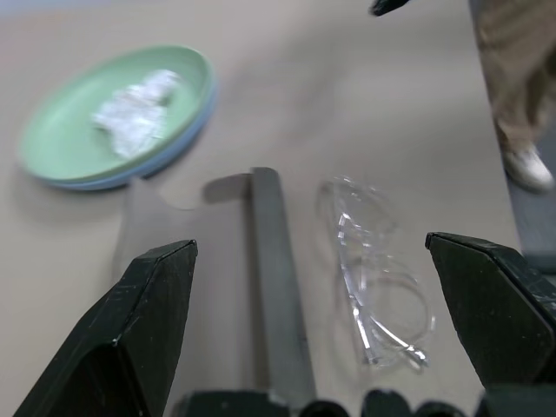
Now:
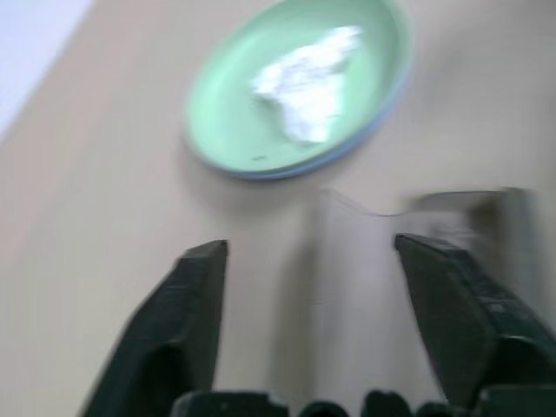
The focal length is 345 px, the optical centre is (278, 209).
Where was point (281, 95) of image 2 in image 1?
[111, 121]
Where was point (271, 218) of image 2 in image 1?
[95, 220]
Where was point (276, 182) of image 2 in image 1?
[103, 191]
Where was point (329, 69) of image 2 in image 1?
[151, 102]
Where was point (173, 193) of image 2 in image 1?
[3, 213]
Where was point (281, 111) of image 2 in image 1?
[112, 134]
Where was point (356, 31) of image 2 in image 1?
[172, 74]
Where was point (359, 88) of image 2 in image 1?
[176, 115]
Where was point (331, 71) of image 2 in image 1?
[153, 103]
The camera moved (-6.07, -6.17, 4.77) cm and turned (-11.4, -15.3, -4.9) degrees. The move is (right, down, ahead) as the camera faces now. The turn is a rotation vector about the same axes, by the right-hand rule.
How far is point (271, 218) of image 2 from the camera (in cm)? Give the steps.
Same point in image 1: (95, 220)
Lens distortion: small
Corrected for the turn = (95, 220) rotated by (11.4, 15.3, 4.9) degrees = (201, 142)
Parallax in y = 142 − 218 = -76 px
Pixels from centre = 142 − 209 = -67 px
Depth = (focal length × move down − pixels from centre × move ahead) / parallax = (345 × (-6.17) − (-67) × 4.77) / (-76) = (-2128.65 − (-319.59)) / (-76) = -1809.06 / (-76) = 23.8 cm
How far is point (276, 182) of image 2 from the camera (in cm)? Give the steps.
Same point in image 1: (103, 191)
Lens distortion: small
Corrected for the turn = (103, 191) rotated by (11.4, 15.3, 4.9) degrees = (208, 115)
Parallax in x = 208 − 276 = -68 px
Pixels from centre = 208 − 278 = -70 px
Depth = (focal length × move right − pixels from centre × move ahead) / parallax = (345 × (-6.07) − (-70) × 4.77) / (-68) = (-2094.15 − (-333.9)) / (-68) = -1760.25 / (-68) = 25.9 cm
